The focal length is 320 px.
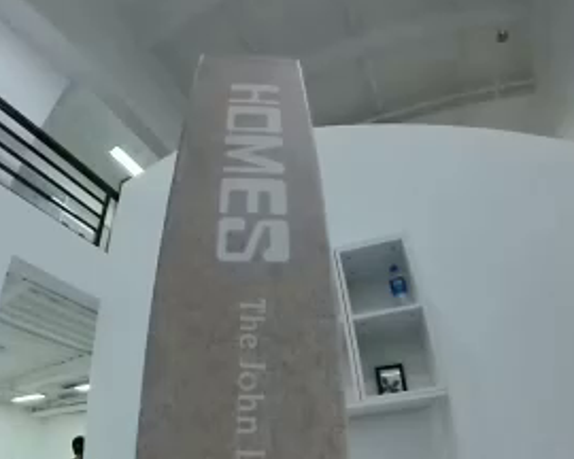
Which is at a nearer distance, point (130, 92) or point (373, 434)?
point (373, 434)

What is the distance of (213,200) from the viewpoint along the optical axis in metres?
0.104

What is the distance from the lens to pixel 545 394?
98.1cm

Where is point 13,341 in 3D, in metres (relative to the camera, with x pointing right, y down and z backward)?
(-3.183, 1.087, -2.816)

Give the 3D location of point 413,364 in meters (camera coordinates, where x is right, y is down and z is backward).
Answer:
(0.539, 0.529, -1.216)

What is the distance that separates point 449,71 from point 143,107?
3.817 meters

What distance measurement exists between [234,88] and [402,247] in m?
1.310

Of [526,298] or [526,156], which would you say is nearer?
[526,298]

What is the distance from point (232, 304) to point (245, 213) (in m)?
0.031

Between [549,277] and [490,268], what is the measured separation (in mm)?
276

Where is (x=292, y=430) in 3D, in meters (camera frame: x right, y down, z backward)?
(0.002, 0.048, -0.067)

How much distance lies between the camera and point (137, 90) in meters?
3.620

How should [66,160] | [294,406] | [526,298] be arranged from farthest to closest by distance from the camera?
[66,160] → [526,298] → [294,406]

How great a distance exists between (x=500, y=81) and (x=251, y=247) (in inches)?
215.23

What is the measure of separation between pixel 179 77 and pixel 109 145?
47.83 inches

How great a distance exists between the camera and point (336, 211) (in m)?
1.844

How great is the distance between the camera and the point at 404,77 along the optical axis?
423.4 cm

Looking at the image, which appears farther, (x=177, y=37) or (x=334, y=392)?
(x=177, y=37)

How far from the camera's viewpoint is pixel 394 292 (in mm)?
1310

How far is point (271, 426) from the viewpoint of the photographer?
0.067m

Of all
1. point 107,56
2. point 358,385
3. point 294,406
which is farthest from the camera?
point 107,56

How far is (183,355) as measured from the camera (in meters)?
0.075

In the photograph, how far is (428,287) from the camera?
1.407 metres
